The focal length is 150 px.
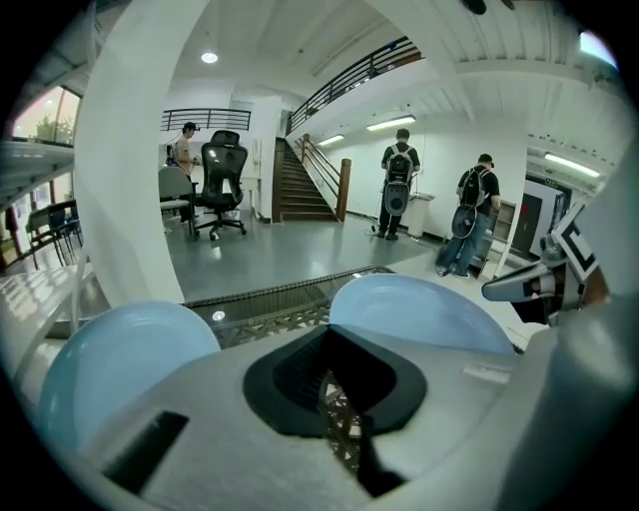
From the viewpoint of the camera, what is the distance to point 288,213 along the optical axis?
8.473 ft

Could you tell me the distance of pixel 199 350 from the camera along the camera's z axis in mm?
114

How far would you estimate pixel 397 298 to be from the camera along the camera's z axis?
0.782ft

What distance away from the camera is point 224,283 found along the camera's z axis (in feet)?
2.709

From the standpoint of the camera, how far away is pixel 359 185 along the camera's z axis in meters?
4.016

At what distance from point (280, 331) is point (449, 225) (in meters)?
3.284

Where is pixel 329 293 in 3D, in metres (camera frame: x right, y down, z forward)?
(0.011, 0.082, 0.274)

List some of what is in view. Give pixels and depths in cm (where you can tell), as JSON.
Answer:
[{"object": "large plate", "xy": [419, 309]}, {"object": "small plate", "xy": [119, 363]}, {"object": "office chair", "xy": [222, 185], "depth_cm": 132.9}]

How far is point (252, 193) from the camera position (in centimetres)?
297.5

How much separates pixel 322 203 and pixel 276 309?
3.223 meters

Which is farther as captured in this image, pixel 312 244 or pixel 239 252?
pixel 312 244

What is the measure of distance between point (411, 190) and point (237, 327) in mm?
3623

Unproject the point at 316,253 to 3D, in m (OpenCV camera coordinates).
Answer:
(-0.076, 0.026, 1.425)

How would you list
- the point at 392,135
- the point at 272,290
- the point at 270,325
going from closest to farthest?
the point at 270,325
the point at 272,290
the point at 392,135

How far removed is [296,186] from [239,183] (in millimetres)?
1855

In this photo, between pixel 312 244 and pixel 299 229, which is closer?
pixel 312 244

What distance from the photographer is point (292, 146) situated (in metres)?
4.672

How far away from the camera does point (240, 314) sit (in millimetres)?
199
